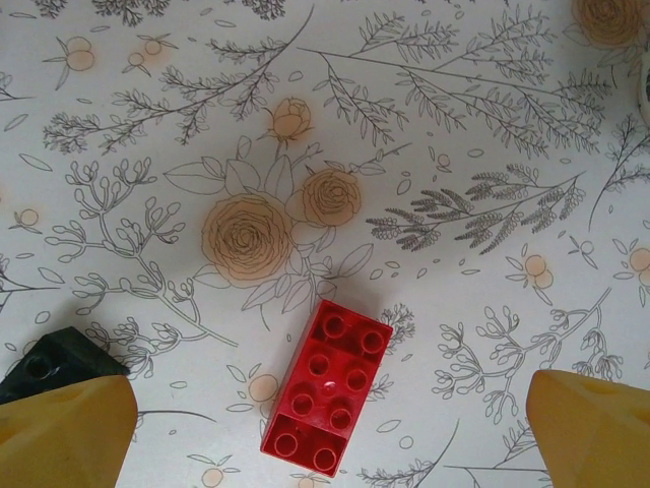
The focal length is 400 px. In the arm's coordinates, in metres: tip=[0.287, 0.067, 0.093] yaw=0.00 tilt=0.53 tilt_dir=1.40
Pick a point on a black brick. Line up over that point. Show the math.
Black brick: at (51, 361)
Where the gripper would land: (314, 348)
Error right in the picture ~ -0.095 m
Error up in the picture ~ 0.000 m
Picture right, in the arm's axes = (cos(yaw), sin(yaw)) = (cos(0.00), sin(0.00)) = (1.000, 0.000)
Picture up, in the arm's axes = (-sin(yaw), cos(yaw)) = (0.000, 1.000)
Move = error right * picture right + error up * picture up = -0.095 * (1.000, 0.000) + 0.000 * (0.000, 1.000) = (-0.095, 0.000) m
Target = tip + move = (0.287, 0.067) + (-0.095, 0.000) = (0.192, 0.067) m
Distance to move = sqrt((-0.095)**2 + 0.000**2) = 0.095 m
Already lined up (within 0.02 m)? 0.095 >= 0.02, so no
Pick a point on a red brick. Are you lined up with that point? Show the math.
Red brick: at (327, 387)
Where the gripper would land: (314, 348)
Error right in the picture ~ 0.005 m
Error up in the picture ~ -0.015 m
Picture right, in the arm's axes = (cos(yaw), sin(yaw)) = (cos(0.00), sin(0.00)) = (1.000, 0.000)
Picture up, in the arm's axes = (-sin(yaw), cos(yaw)) = (0.000, 1.000)
Move = error right * picture right + error up * picture up = 0.005 * (1.000, 0.000) + (-0.015) * (0.000, 1.000) = (0.005, -0.015) m
Target = tip + move = (0.287, 0.067) + (0.005, -0.015) = (0.292, 0.052) m
Distance to move = sqrt(0.005**2 + (-0.015)**2) = 0.016 m
Lined up (within 0.02 m)? 0.016 < 0.02, so yes
